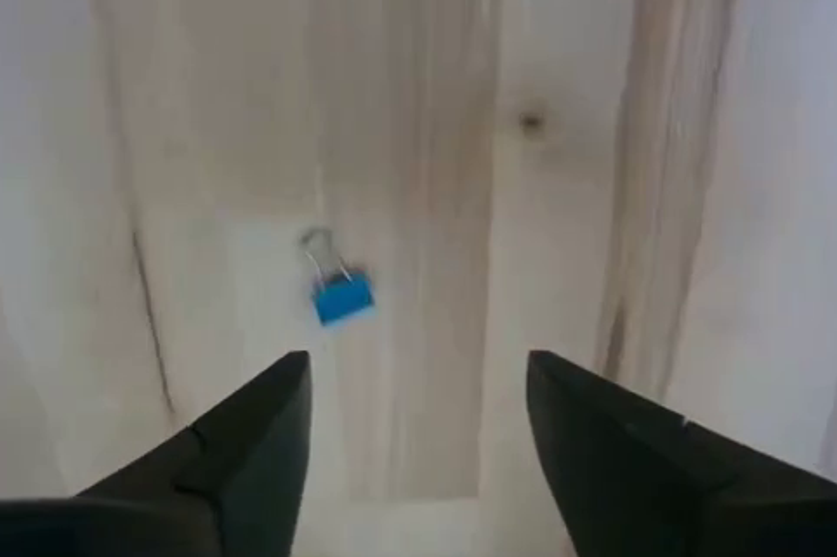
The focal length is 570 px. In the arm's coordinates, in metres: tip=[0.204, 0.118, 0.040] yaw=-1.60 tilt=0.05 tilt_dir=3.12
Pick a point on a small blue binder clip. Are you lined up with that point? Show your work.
Small blue binder clip: at (339, 295)
Where the gripper would land: (417, 266)
Gap right in the picture ≈ -0.022 m
Gap up in the picture ≈ -0.007 m
Picture right, in the arm's axes = (cos(yaw), sin(yaw)) = (cos(-1.60), sin(-1.60)) = (-0.029, -1.000)
Picture up, in the arm's axes = (-sin(yaw), cos(yaw)) = (1.000, -0.029)
Move = gap right * picture right + gap up * picture up = -0.022 * (-0.029, -1.000) + (-0.007) * (1.000, -0.029) = (-0.006, 0.022) m
Target = tip + move = (0.204, 0.118) + (-0.006, 0.022) = (0.198, 0.140) m
Length of the move = sqrt((-0.006)^2 + 0.022^2) = 0.023 m
Lined up (within 0.02 m)? 0.023 >= 0.02, so no
